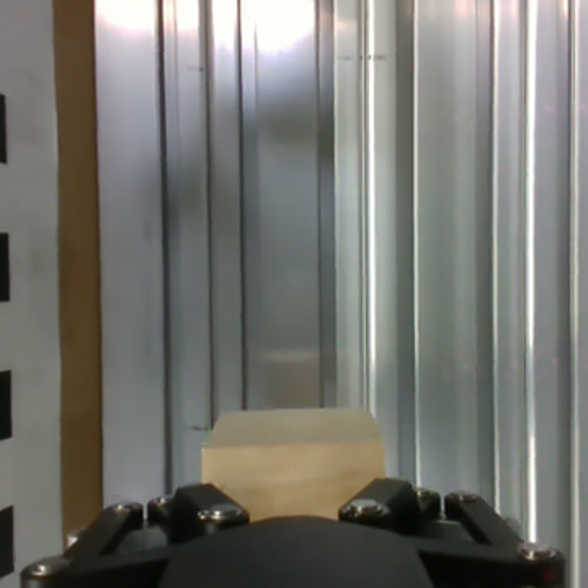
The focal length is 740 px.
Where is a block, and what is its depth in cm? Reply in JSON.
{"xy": [293, 458], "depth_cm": 18.0}
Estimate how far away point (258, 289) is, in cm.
37.2
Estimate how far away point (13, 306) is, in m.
0.320
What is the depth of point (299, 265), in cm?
37.1
